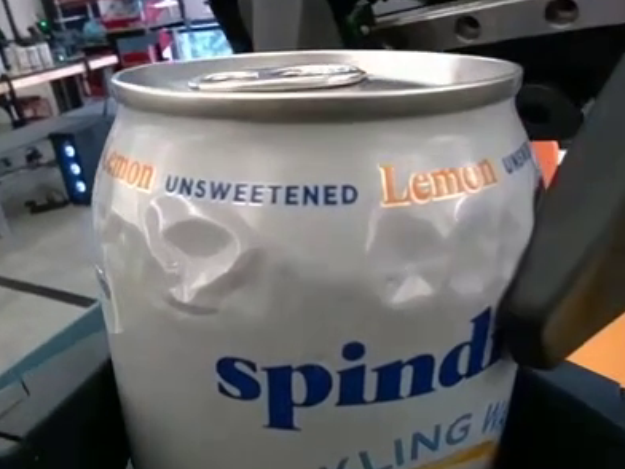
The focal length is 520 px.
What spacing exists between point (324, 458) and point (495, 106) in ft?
0.154

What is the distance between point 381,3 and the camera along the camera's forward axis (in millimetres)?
144

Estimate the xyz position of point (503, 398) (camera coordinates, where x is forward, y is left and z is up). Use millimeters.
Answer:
(72, -26, -22)

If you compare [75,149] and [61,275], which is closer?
[61,275]

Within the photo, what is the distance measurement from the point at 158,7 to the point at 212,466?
14.096ft

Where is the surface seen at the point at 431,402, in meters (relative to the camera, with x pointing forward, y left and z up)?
(0.063, -0.014, -0.020)

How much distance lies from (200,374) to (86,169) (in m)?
3.406

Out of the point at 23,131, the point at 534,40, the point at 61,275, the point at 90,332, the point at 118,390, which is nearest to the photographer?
the point at 118,390

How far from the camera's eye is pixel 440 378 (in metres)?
0.062

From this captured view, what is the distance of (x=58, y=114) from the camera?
11.161 feet

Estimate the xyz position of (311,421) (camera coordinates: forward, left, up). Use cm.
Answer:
(6.1, 0.0, -2.2)

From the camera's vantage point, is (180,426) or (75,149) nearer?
(180,426)

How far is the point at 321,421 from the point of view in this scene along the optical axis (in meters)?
0.061

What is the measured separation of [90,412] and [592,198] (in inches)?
2.83

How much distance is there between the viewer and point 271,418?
2.39 inches

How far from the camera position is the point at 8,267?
2539mm

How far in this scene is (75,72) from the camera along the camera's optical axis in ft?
10.138

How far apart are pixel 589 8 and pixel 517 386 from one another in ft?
0.250

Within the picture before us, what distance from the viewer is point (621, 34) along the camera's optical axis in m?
0.116

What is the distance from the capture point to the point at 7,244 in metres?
2.807

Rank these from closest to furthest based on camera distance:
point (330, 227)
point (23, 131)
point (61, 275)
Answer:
1. point (330, 227)
2. point (61, 275)
3. point (23, 131)

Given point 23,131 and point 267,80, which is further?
point 23,131

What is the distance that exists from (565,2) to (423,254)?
0.085m
